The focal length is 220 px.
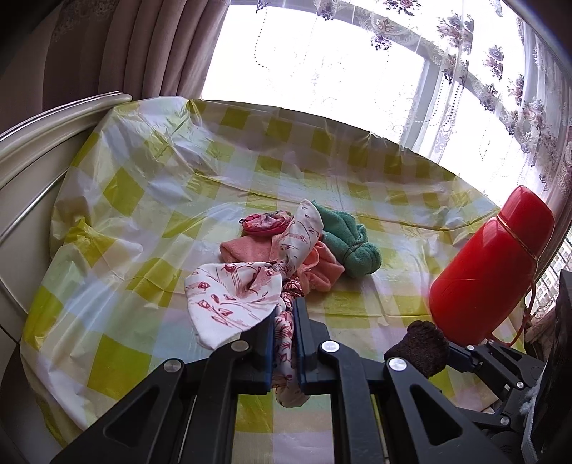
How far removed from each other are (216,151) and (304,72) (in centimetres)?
35.3

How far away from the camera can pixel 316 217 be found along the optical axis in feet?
0.57

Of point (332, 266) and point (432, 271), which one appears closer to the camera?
point (332, 266)

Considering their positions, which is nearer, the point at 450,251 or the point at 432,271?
the point at 432,271

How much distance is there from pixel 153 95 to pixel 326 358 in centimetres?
47.6

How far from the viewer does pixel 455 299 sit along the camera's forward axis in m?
0.22

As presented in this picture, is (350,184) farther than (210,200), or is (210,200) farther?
(350,184)

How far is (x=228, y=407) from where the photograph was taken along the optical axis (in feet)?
0.16

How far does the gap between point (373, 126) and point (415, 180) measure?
0.22m

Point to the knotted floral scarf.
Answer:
(232, 303)

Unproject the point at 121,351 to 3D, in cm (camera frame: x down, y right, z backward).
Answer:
(9.6, -14.6, -14.4)

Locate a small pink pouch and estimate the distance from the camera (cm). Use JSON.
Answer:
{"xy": [264, 223], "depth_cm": 29.4}

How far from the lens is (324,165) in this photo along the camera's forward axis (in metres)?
0.50

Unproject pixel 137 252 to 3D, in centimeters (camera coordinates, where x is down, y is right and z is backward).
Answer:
(0.8, -18.3, -23.6)

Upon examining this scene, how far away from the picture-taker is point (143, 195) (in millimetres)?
269

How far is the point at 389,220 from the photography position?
1.470ft

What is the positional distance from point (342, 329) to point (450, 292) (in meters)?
0.16

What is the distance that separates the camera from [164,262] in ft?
0.76

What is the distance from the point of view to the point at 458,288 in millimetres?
216
